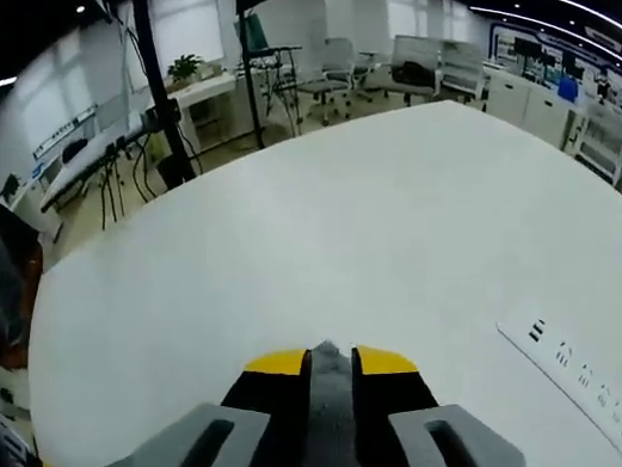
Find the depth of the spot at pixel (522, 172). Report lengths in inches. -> Somewhere near 13.3 in.
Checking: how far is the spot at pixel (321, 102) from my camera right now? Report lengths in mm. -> The camera is 2636 mm from the spot at pixel (321, 102).
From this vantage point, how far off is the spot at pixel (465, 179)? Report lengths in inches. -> Depth: 13.1 in.
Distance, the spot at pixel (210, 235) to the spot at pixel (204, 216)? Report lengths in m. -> Roughly 0.048 m in a straight line.
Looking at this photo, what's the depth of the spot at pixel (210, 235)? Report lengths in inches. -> Roughly 12.2 in.
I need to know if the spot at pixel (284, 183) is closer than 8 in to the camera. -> No.
